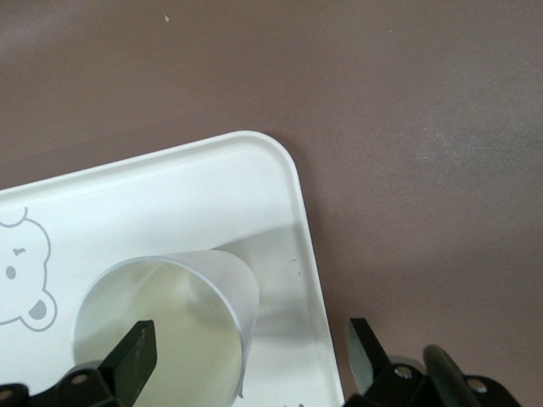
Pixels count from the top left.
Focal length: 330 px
depth from camera for point x=377, y=45
Measure in cm. Digits only.
Answer:
20.0
depth from camera for point x=187, y=327
Measure in cm. Digits only.
Answer:
20.0
depth from camera for point x=454, y=325
Measure in cm. Digits only.
Answer:
19.7
depth from camera for point x=345, y=367
Measure in cm. Digits only.
Answer:
20.7
depth from camera for point x=396, y=87
Measure in cm. Digits only.
Answer:
19.9
depth from camera for point x=189, y=75
Measure in cm. Digits only.
Answer:
21.8
